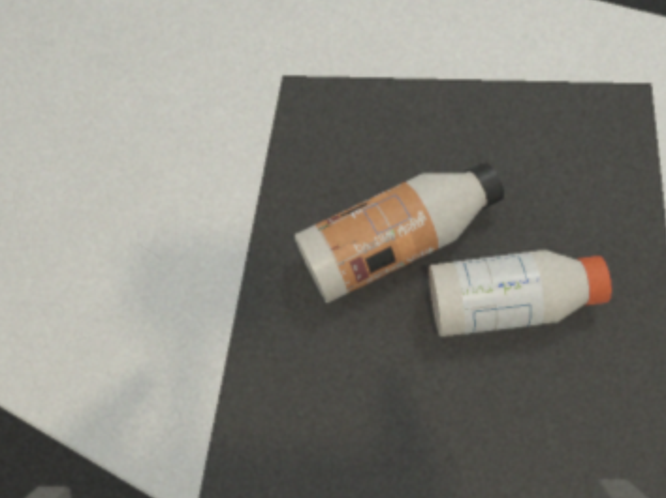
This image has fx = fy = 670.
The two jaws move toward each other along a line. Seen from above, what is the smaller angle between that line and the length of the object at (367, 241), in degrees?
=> 24
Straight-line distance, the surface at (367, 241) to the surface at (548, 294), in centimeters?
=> 11.6
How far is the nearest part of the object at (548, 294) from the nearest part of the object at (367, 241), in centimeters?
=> 1.1
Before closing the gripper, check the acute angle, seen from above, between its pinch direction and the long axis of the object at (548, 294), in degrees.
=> 5
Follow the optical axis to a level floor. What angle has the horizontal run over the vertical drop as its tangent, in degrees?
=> 26
